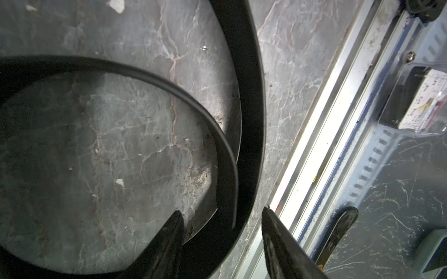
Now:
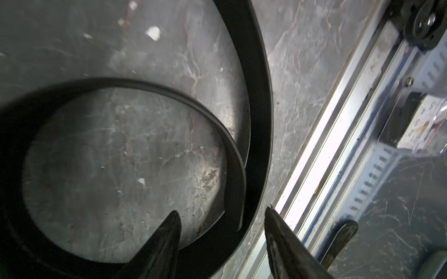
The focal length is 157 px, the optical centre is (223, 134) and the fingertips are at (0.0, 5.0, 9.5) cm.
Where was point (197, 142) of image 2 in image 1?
[181, 133]
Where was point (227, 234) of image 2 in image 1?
[223, 232]
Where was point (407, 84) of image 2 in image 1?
[408, 59]
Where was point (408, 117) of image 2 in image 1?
[410, 95]
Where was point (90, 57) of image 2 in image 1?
[37, 35]
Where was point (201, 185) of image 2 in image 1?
[189, 181]
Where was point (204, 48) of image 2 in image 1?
[182, 23]
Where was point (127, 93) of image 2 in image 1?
[91, 79]
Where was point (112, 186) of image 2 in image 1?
[84, 189]
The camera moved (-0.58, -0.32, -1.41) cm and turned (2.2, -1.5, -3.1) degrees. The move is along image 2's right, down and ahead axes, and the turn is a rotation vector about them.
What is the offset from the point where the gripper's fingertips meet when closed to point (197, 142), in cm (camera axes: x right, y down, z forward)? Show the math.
Same point in image 1: (181, 133)
Lens distortion: small
Without the rotation = (181, 133) rotated by (-2.2, 1.5, 3.1) degrees = (185, 137)
Parallax in x = 185 - 197 = -12 px
Pixels from centre = 185 - 223 = -38 px
Depth = (focal length * move right - pixels from centre * move ahead) / parallax = (157 * (-0.58) - (-38) * (-1.41)) / (-12) = (-91.06 - 53.58) / (-12) = -144.64 / (-12) = 12.1 cm
Right of the camera = (x - centre x) * depth / focal length = (197 - 223) * 12.1 / 157 = -2.0 cm
Down from the camera = (y - centre y) * depth / focal length = (142 - 134) * 12.1 / 157 = 0.6 cm
Offset = (right, down, depth) - fingertips = (-2.0, 0.6, 12.1) - (0.0, 5.0, 9.5) = (-2.0, -4.4, 2.6) cm
Between the fingers? no
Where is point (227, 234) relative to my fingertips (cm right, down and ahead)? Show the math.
Same point in image 1: (223, 232)
Lens distortion: small
Without the rotation = (223, 232) rotated by (-2.2, 1.5, 3.1) degrees = (222, 241)
Parallax in y = 241 - 234 = 7 px, too small to triangulate
Estimated depth ≈ 13.5 cm
Right of the camera ≈ 0.4 cm
Down from the camera ≈ 8.1 cm
Offset = (right, down, depth) - fingertips = (0.4, 8.1, 13.5) - (0.0, 5.0, 9.5) = (0.4, 3.1, 4.0) cm
Between the fingers? no
